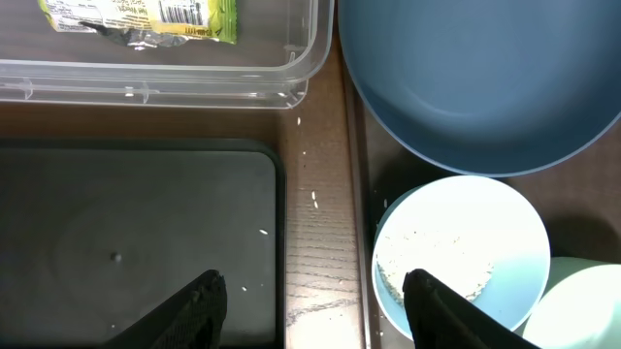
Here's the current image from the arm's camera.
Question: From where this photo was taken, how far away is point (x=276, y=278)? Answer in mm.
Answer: 251

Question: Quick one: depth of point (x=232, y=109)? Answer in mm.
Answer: 239

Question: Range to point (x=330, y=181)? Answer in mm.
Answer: 248

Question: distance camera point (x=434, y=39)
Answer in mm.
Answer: 236

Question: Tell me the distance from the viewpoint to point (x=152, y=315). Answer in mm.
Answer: 65

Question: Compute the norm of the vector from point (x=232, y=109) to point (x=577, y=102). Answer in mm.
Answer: 246

